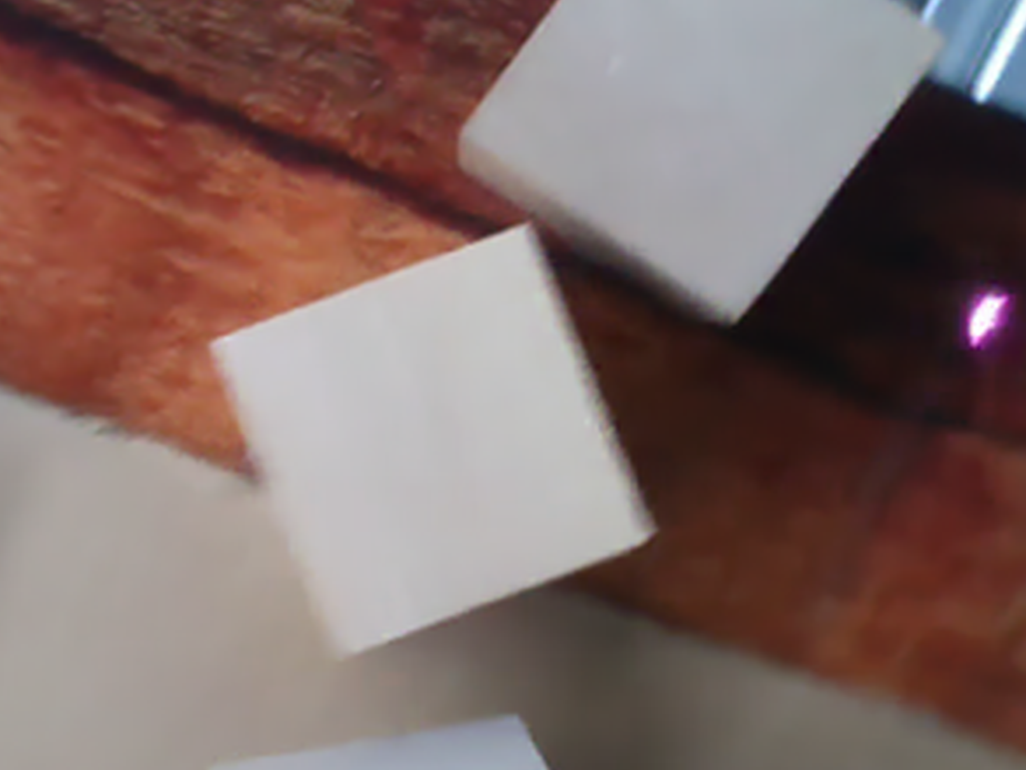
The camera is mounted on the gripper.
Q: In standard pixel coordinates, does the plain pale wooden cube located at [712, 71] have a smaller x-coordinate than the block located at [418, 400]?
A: no
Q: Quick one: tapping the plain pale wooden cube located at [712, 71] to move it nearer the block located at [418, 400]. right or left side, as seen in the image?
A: right
